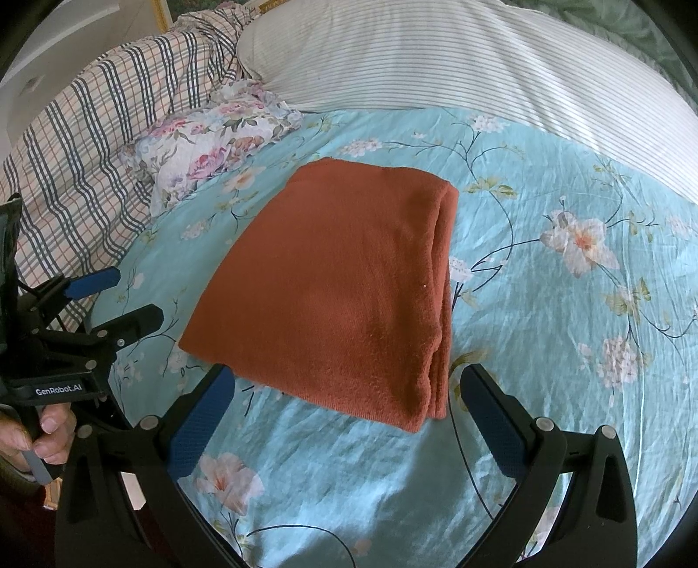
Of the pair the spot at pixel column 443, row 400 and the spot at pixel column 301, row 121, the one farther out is the spot at pixel column 301, row 121.
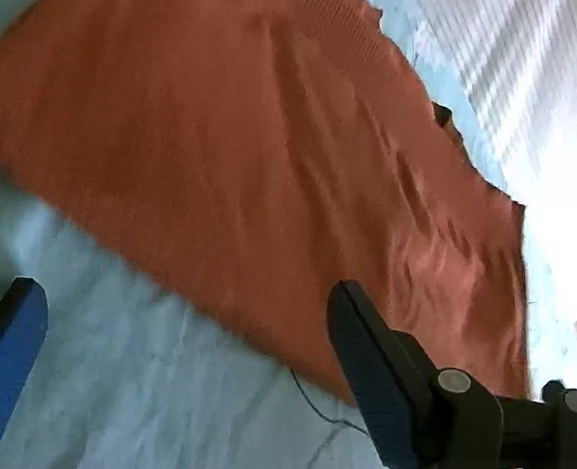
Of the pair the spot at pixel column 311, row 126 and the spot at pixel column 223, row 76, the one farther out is the spot at pixel column 311, row 126.
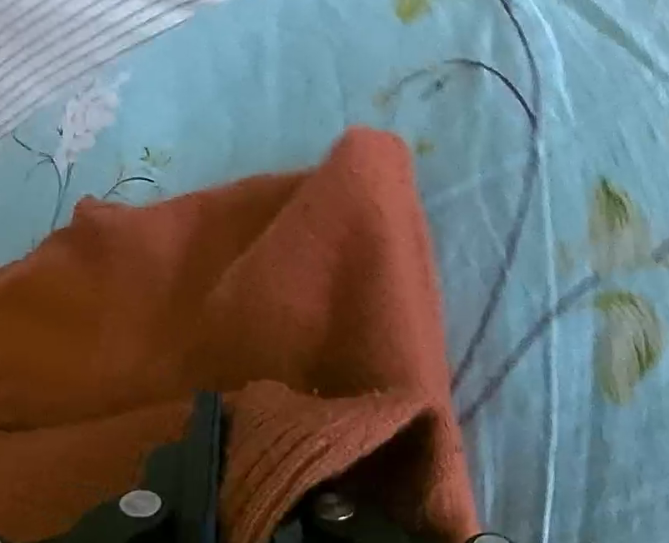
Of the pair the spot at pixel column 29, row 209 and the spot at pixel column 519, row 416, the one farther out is the spot at pixel column 29, row 209.
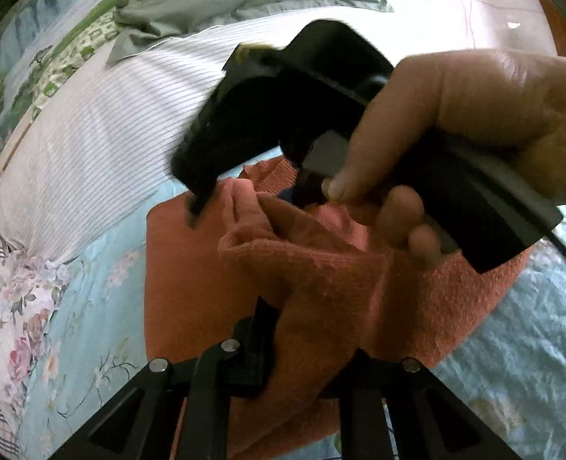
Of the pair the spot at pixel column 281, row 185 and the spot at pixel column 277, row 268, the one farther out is the spot at pixel column 281, row 185.
